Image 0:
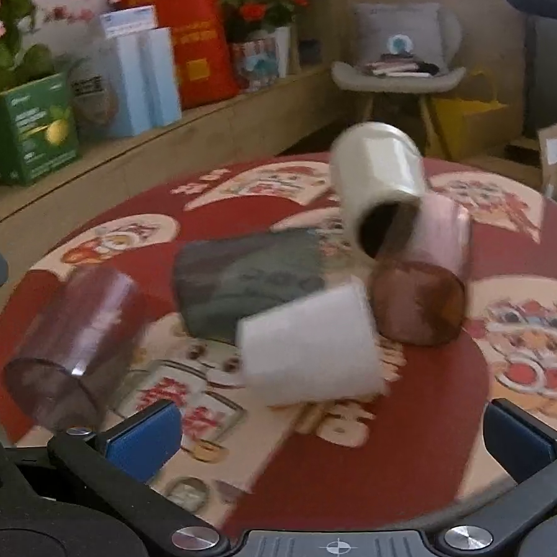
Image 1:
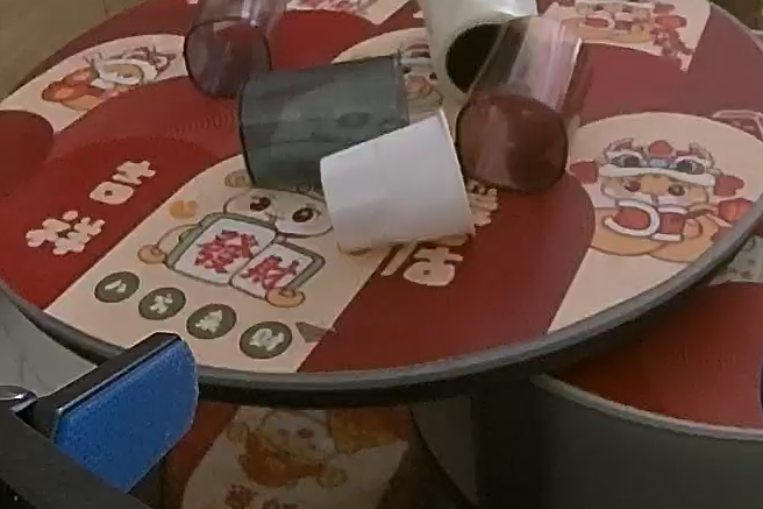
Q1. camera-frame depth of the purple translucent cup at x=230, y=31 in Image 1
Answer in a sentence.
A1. The distance between the lens and the purple translucent cup at x=230, y=31 in Image 1 is 22.1 inches.

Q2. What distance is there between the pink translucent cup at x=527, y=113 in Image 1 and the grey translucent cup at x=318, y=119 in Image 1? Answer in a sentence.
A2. Measured point to point, the pink translucent cup at x=527, y=113 in Image 1 and the grey translucent cup at x=318, y=119 in Image 1 are 4.3 inches apart.

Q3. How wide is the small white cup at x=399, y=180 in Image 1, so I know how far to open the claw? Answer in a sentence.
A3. The width of the small white cup at x=399, y=180 in Image 1 is 2.6 inches.

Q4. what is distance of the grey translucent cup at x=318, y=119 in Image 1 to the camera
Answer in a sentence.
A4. The grey translucent cup at x=318, y=119 in Image 1 lies at roughly 17.7 inches from the camera.

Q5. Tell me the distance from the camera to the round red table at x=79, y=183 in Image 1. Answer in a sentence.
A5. The scene depth at the round red table at x=79, y=183 in Image 1 is 19.4 inches.

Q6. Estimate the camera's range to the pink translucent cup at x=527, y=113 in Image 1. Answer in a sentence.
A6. Measured from the camera, the pink translucent cup at x=527, y=113 in Image 1 is 17.4 inches away.

